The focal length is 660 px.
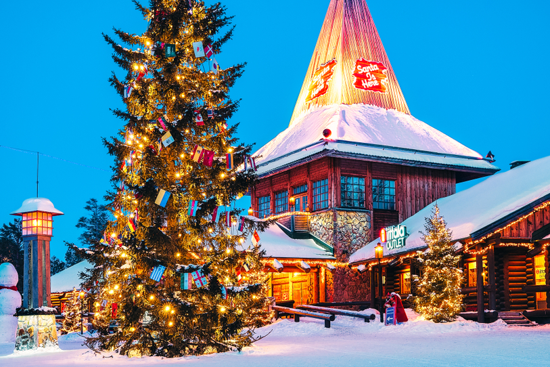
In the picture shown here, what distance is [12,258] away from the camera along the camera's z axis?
1826 inches

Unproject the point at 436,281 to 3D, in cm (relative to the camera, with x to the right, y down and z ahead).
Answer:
(539, 326, 2195)

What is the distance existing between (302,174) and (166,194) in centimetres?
1882

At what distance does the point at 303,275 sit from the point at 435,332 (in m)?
12.2

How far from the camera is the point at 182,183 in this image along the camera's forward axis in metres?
14.0

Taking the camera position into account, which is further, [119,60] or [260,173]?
[260,173]

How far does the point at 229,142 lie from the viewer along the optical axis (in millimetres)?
14249

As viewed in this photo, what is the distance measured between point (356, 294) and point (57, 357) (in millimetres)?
17310

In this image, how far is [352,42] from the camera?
3373cm

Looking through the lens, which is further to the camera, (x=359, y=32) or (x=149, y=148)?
(x=359, y=32)

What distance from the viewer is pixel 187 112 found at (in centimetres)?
1373

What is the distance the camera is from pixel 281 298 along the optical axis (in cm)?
3391

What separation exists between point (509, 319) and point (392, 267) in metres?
7.61

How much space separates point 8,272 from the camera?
23.2 metres

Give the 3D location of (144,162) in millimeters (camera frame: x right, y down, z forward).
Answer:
(-2733, -432, 13709)

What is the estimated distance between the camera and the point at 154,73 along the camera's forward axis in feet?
46.7

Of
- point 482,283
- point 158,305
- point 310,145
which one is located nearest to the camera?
point 158,305

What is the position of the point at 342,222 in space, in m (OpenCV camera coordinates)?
(3.07, 1.76, 29.81)

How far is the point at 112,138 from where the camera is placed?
14041 millimetres

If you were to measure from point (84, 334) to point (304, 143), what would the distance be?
12.8m

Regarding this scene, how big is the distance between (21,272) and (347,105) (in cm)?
2627

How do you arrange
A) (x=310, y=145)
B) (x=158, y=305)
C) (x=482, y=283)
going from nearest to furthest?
(x=158, y=305), (x=482, y=283), (x=310, y=145)

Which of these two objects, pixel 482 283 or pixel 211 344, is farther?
pixel 482 283
